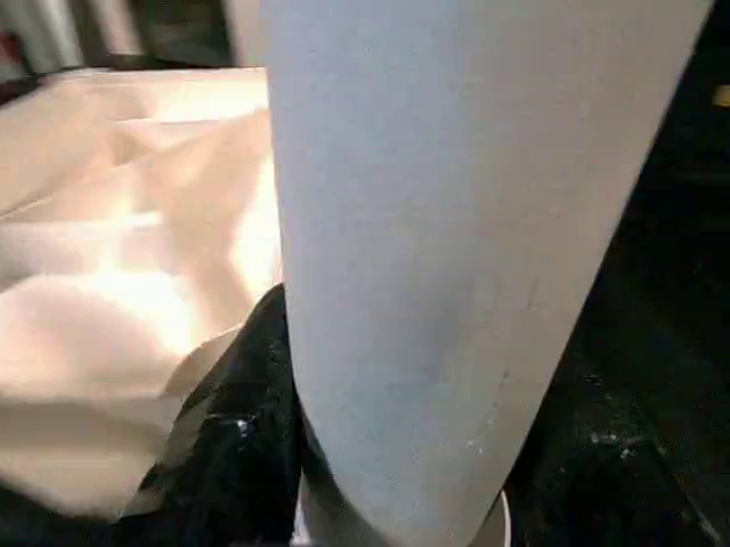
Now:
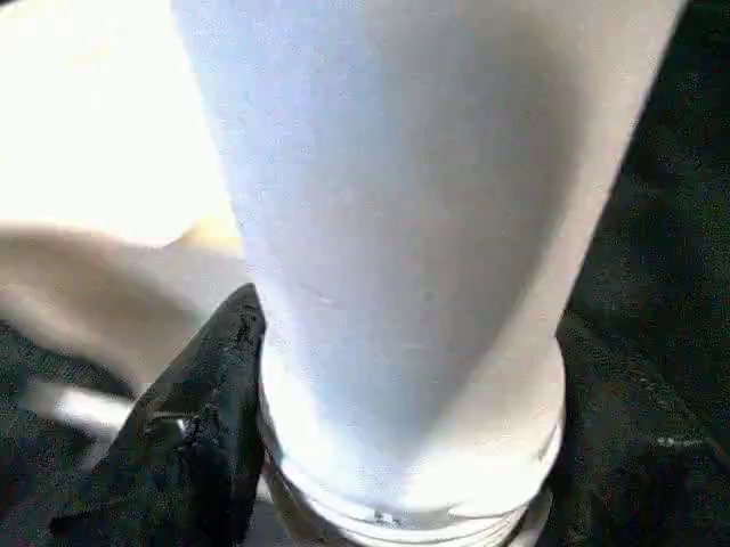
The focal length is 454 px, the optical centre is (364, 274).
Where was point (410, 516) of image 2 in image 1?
out of view
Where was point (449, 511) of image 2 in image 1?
out of view
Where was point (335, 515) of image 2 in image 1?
out of view
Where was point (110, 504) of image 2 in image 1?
on the gripper
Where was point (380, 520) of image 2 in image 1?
out of view
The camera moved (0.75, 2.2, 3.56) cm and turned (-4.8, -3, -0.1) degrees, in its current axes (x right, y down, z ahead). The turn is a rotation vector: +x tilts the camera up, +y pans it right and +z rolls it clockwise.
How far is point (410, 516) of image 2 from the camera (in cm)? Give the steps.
In image 1: out of view, so can't triangulate
Depth by eye ≈ 7.1 cm
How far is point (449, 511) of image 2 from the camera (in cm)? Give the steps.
In image 1: out of view, so can't triangulate
Depth by eye ≈ 7.0 cm
